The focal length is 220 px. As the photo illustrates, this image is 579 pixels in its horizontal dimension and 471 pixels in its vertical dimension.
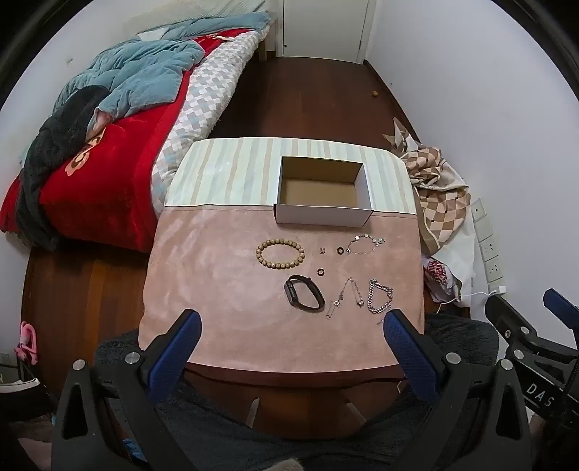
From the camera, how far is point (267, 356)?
13.64 inches

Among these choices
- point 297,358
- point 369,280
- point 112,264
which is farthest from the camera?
point 112,264

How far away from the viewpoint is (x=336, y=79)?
1502 millimetres

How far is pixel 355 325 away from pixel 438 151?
0.847 meters

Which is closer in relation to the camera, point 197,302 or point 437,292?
point 197,302

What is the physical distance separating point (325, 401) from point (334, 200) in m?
0.700

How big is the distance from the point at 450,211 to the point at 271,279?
793 millimetres

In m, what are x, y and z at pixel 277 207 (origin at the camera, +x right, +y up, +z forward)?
(-0.024, 0.068, 0.395)

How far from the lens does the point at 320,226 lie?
44.5cm

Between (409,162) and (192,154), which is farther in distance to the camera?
(409,162)

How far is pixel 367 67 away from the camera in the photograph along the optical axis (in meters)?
1.675

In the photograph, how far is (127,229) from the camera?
542 mm

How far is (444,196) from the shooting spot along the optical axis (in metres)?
0.754

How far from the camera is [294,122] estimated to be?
1216 millimetres

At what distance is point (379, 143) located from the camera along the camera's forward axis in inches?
46.76

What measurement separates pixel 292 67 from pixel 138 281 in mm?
2089

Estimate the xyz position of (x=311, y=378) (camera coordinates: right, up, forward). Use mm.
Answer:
(36, -230, 338)
